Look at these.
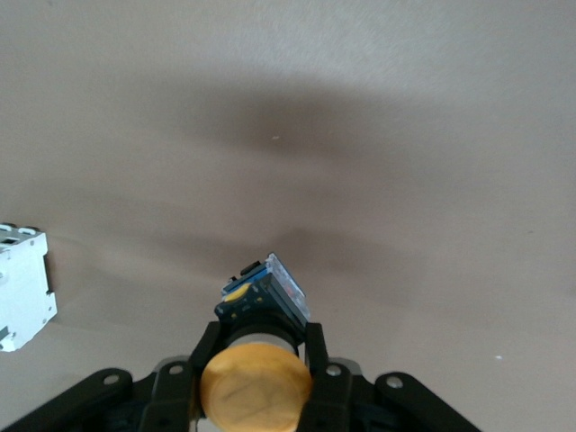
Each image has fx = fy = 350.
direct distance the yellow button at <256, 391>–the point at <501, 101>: 7.8 inches
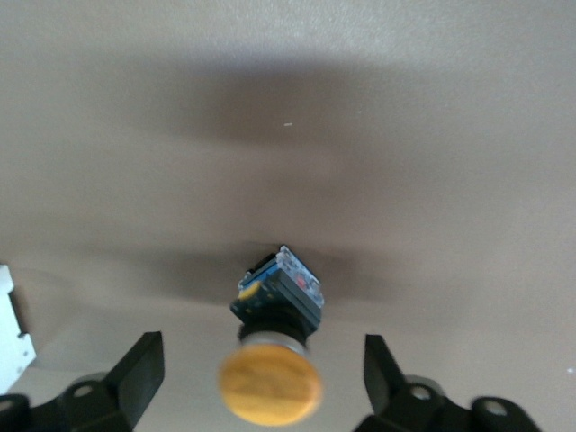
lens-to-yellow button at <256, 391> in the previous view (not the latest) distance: 4.6 inches
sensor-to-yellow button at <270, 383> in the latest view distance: 5.0 inches
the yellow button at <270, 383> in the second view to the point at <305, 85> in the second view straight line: 4.9 inches
